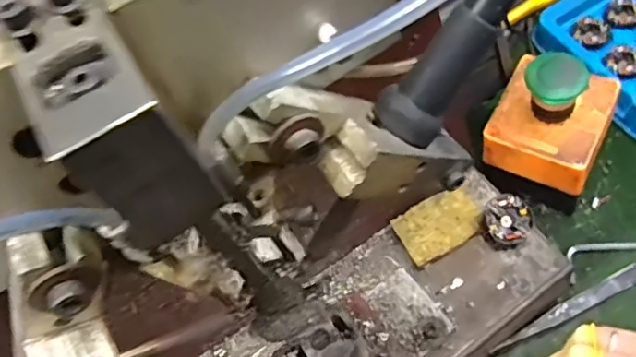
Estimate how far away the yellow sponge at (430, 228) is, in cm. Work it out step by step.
Edges: (403, 247), (477, 202)
Actual span: about 5.5 cm
Span in pixels = sqrt((477 - 403)^2 + (247 - 202)^2) = 87 px
Focal length: about 580 px
Depth = focal length * actual span / span in pixels = 580 * 5.5 / 87 = 36.7 cm
